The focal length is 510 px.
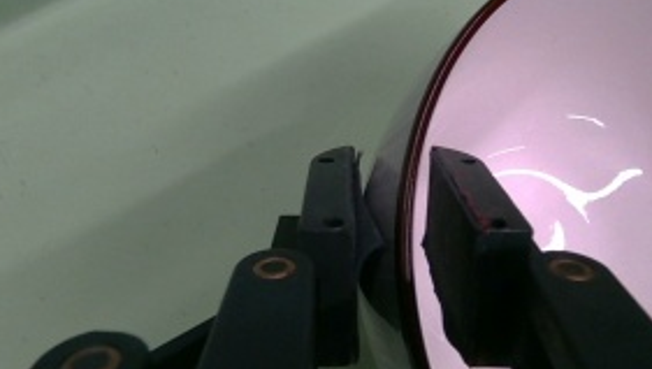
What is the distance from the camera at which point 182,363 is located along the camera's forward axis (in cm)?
7.0

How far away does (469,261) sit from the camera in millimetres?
80

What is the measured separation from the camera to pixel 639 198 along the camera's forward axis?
0.615ft

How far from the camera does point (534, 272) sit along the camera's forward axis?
2.88 inches

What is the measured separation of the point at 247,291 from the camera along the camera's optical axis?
2.77 inches

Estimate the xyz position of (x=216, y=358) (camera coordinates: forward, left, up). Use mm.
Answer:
(58, 12, -20)

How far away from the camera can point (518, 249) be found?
7.7cm

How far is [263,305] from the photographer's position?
0.068m

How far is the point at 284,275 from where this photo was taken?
0.074 m

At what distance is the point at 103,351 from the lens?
63 millimetres

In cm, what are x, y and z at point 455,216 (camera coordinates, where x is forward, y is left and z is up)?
(8.7, -2.3, -0.6)

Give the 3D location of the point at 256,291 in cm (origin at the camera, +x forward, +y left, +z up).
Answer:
(7.0, 0.9, -1.5)
